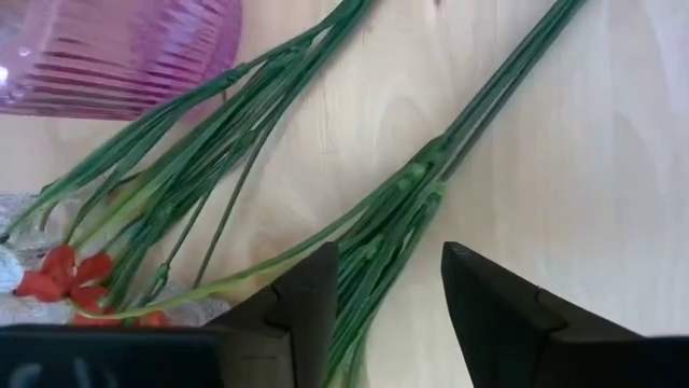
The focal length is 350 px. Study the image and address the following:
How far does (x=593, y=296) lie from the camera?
0.12 m

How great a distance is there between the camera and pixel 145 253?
16.3 cm

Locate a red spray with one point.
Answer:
(74, 274)

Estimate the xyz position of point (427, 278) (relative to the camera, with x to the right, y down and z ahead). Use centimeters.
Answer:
(3.1, 3.1, 13.4)

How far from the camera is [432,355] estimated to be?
139 millimetres

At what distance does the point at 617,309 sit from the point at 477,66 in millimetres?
97

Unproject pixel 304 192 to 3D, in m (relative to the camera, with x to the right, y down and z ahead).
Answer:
(-0.018, -0.002, 0.142)

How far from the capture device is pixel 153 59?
0.11 meters

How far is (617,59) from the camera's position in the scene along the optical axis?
108 mm

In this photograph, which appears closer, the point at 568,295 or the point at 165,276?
the point at 568,295

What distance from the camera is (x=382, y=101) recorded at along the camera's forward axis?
12.8cm

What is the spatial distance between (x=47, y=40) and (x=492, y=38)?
126mm

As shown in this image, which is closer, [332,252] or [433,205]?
[332,252]

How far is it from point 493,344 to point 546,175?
7.0 cm

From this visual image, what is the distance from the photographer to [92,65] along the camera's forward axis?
0.09 m

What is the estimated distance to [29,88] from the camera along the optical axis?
8.8 centimetres

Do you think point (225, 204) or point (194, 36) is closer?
point (194, 36)

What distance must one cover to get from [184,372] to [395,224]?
0.314ft
